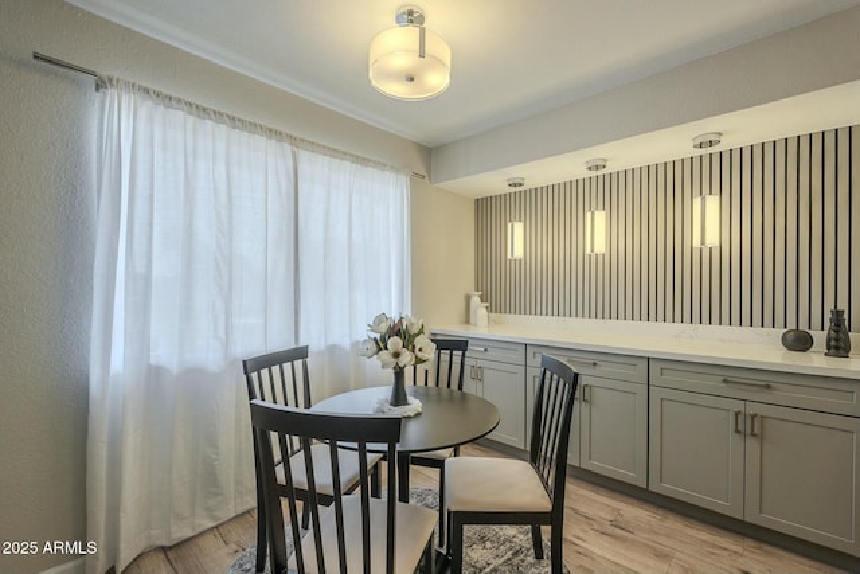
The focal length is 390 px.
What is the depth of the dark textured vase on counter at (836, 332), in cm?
209.2
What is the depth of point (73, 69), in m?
1.69
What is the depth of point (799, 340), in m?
2.25
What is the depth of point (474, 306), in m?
3.81
